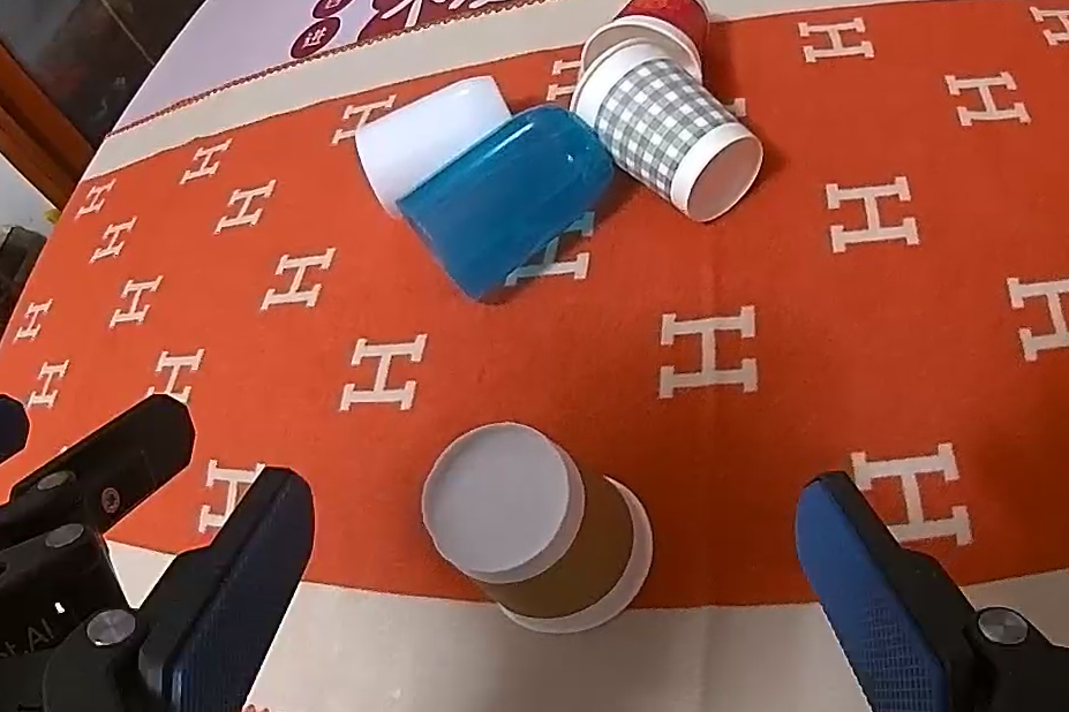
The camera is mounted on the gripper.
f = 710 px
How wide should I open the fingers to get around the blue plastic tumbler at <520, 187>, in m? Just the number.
0.066
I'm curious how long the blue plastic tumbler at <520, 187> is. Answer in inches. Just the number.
4.2
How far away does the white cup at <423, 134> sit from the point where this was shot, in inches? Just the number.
16.2
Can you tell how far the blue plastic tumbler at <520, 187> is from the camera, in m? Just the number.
0.366
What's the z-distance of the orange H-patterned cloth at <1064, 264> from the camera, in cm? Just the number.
29.2
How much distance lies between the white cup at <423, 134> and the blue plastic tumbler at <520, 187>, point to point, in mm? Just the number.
85
